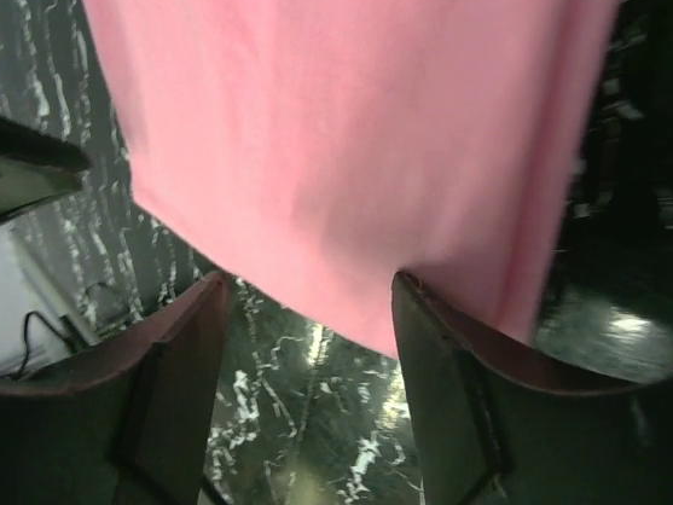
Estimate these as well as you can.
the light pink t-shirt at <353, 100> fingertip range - 0.06 meters
